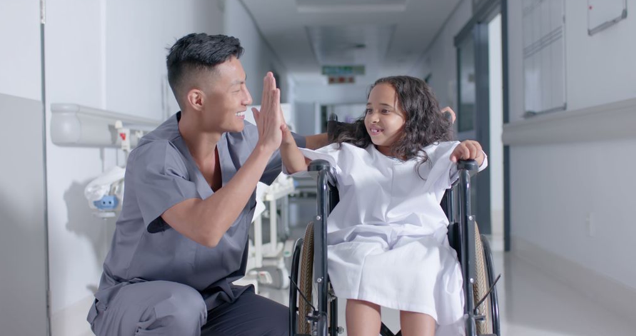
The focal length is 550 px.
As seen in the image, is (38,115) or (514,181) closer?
(38,115)

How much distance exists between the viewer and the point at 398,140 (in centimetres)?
157

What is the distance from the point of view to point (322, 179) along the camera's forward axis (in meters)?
1.22

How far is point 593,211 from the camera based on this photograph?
2.72m

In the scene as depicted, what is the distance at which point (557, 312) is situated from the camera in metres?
2.47

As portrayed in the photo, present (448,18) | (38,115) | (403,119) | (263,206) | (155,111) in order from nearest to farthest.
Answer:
(403,119) → (38,115) → (263,206) → (155,111) → (448,18)

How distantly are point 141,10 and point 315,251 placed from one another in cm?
229

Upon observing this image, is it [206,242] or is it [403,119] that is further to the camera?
[403,119]

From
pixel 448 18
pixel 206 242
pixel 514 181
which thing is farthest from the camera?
pixel 448 18

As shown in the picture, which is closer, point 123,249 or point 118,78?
point 123,249

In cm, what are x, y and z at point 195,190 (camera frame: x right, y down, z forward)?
(-27, 5, 121)

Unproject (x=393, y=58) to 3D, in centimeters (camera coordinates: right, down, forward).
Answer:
(135, -197, 984)

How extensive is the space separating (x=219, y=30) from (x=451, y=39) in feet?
10.5

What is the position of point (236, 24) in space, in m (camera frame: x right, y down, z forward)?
(-0.83, -1.45, 5.56)

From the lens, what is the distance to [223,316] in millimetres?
1377

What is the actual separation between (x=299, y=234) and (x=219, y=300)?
3.68m

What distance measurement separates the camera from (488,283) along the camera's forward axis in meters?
1.28

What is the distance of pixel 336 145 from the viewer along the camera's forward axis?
1.58 meters

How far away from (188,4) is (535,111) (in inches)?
98.7

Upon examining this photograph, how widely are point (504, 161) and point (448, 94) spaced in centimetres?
314

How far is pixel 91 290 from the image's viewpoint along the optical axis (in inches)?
91.9

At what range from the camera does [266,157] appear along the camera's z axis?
1.15 m

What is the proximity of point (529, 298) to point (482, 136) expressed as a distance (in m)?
2.39
